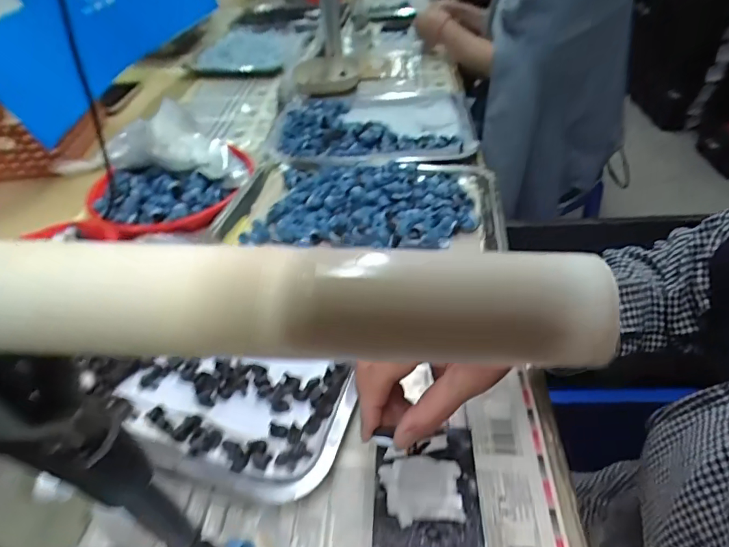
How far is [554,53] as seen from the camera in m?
0.872

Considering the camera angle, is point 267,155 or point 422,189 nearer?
point 422,189

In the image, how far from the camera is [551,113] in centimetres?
95.3

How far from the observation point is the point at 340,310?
0.280 feet

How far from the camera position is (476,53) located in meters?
1.084

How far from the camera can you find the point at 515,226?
802 mm

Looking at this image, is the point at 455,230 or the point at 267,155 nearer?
the point at 455,230

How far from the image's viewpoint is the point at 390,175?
620 millimetres

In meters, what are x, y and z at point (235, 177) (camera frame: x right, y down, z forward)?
(-0.183, -0.136, 0.624)

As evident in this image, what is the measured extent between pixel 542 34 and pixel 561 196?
375mm

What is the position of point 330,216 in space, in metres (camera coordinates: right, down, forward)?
(-0.043, -0.071, 0.551)

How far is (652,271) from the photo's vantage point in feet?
1.212

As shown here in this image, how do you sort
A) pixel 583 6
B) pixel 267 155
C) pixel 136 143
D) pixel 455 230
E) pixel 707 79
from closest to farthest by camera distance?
pixel 455 230, pixel 136 143, pixel 267 155, pixel 583 6, pixel 707 79

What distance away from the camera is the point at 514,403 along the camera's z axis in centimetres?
38.8

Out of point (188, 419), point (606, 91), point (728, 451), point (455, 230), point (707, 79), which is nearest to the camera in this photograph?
point (728, 451)

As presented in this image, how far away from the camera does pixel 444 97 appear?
85.9 cm

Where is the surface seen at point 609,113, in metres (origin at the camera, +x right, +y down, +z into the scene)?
(0.540, -0.353, 0.966)

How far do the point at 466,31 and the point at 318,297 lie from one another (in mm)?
1106

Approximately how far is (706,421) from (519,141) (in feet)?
2.658

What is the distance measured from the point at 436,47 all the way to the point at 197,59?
1.973 feet

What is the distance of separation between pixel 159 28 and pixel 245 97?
0.469m

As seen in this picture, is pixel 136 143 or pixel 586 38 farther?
pixel 586 38

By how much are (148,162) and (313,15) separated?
1.100 metres
